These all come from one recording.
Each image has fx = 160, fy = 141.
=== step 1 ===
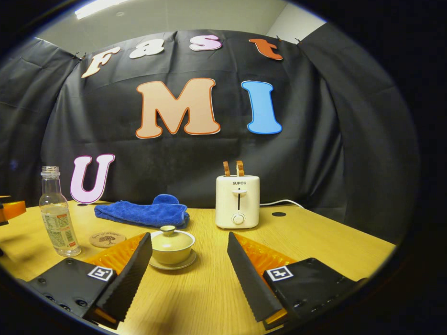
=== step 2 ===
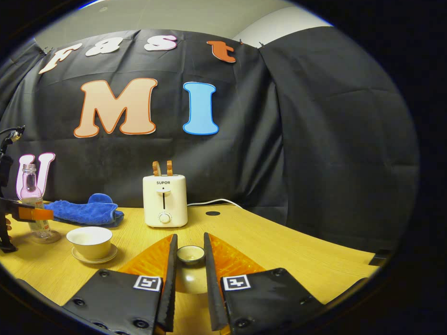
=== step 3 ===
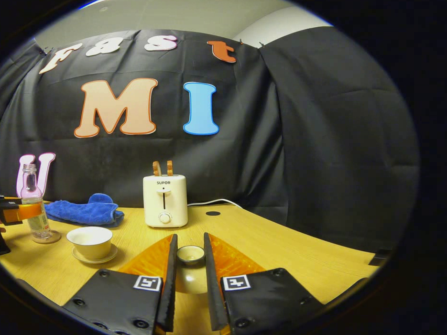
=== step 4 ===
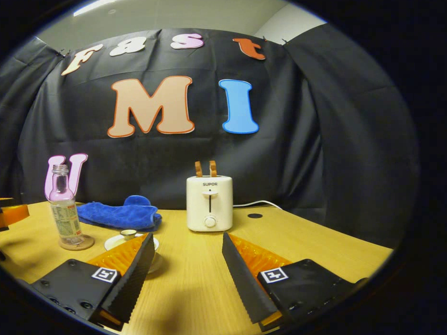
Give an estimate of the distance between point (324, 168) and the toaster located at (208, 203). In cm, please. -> 62.3 centimeters.
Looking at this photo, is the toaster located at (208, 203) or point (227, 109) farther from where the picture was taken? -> Point (227, 109).
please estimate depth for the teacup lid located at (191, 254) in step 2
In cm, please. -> 11.7 centimeters.
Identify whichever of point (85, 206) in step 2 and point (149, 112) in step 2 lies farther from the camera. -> Point (149, 112) in step 2.
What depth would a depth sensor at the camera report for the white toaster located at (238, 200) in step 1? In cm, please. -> 43.4 centimeters.
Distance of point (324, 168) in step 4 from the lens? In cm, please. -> 66.7 centimeters.
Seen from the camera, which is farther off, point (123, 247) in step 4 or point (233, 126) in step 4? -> Point (233, 126) in step 4.
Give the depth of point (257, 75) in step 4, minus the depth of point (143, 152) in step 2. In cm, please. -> 11.1 centimeters.
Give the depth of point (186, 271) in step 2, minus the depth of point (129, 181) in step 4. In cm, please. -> -50.3 centimeters.
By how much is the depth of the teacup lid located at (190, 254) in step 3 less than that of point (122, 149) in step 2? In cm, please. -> 45.8 centimeters.
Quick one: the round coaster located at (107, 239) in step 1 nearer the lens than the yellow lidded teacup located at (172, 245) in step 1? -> Nope.
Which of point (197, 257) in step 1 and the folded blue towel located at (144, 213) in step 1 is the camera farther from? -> The folded blue towel located at (144, 213) in step 1.
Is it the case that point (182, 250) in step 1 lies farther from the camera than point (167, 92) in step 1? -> Nope.
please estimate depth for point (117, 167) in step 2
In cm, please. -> 58.0 centimeters.
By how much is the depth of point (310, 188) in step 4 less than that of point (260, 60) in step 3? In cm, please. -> 19.5 centimeters.
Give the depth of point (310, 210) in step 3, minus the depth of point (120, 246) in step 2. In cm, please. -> 37.1 centimeters.
